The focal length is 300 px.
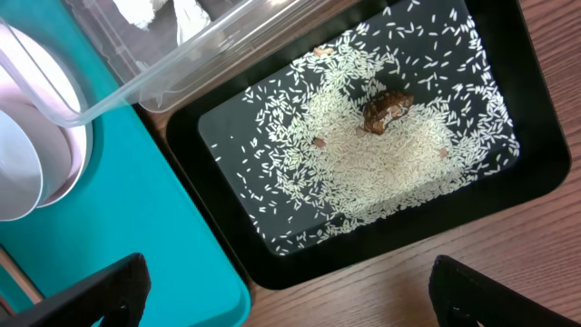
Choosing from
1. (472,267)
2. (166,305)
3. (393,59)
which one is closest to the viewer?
(393,59)

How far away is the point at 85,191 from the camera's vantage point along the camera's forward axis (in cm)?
32.3

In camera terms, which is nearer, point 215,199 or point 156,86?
point 156,86

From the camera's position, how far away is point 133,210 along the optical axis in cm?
32.0

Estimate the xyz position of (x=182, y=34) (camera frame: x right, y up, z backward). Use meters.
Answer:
(-0.084, 0.101, -0.234)

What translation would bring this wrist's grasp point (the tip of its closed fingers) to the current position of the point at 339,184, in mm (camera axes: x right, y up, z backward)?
(49, 14, -183)

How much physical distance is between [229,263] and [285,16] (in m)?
0.242

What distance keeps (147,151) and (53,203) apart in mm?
116

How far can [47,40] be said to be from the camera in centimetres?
27.3

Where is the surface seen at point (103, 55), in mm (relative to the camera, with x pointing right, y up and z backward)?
(-169, 97, -267)

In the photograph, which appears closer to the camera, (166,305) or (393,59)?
(393,59)

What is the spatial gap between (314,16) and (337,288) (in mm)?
266

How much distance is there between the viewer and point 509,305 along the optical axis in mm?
63

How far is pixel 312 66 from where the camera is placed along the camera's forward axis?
0.251 metres

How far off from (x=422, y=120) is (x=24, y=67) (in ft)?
0.951

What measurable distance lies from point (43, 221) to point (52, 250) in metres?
0.039

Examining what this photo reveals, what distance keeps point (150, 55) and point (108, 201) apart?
0.167 meters

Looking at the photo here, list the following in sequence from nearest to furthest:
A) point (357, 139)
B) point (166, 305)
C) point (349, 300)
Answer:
point (357, 139) → point (349, 300) → point (166, 305)

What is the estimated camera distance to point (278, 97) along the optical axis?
26.3 cm

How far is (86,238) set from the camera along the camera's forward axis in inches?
13.43

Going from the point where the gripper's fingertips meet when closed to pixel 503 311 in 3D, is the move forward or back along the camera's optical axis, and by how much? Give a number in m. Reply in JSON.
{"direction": "back", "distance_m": 0.031}

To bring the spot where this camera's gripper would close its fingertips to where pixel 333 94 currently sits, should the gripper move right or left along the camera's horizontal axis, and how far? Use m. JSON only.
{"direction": "right", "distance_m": 0.040}

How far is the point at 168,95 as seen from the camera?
270mm

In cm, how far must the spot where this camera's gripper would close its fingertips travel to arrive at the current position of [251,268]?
20.1

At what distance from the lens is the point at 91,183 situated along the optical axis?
31.9 cm

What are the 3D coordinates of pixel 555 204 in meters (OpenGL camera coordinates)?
(0.236, -0.038, -0.257)

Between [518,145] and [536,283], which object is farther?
[536,283]
